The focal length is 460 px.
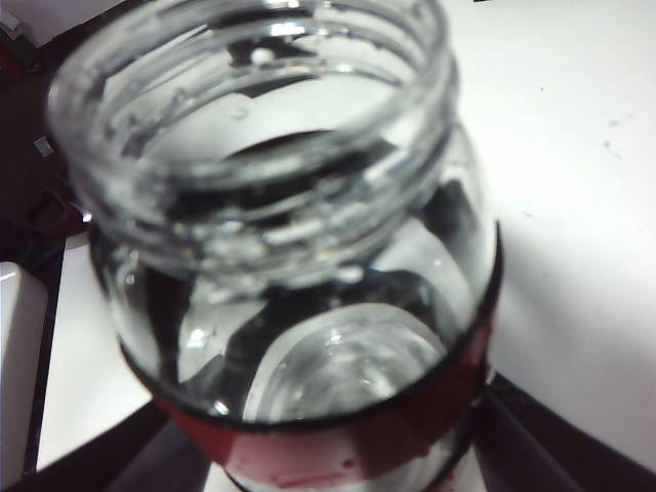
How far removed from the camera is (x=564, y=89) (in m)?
0.228

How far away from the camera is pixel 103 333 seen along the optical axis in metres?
0.241

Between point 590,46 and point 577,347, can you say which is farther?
point 590,46

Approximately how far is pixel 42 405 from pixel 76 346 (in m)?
0.031

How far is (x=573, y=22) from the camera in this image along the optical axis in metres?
0.254

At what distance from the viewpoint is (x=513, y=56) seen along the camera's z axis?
254 mm

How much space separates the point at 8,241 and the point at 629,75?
0.380 metres

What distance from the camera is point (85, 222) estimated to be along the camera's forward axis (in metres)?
0.297

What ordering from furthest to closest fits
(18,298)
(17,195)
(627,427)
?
1. (17,195)
2. (18,298)
3. (627,427)

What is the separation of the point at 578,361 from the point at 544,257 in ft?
0.140

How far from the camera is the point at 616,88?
0.218 m

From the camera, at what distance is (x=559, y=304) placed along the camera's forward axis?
0.172 m

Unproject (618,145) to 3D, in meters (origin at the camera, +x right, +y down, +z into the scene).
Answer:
(0.122, -0.043, 0.201)

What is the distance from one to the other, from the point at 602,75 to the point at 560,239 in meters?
0.097

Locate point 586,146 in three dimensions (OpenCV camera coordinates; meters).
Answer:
(0.111, -0.043, 0.206)

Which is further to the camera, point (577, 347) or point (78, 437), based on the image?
point (78, 437)

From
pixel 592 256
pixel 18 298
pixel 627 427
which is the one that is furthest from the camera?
pixel 18 298

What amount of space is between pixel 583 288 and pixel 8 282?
0.302m

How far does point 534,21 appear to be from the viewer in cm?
26.5

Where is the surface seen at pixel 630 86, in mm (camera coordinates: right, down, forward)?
(137, -73, 216)

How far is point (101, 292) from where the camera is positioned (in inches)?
10.20

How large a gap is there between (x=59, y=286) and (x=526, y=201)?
0.851 feet

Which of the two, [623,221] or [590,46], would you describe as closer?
[623,221]
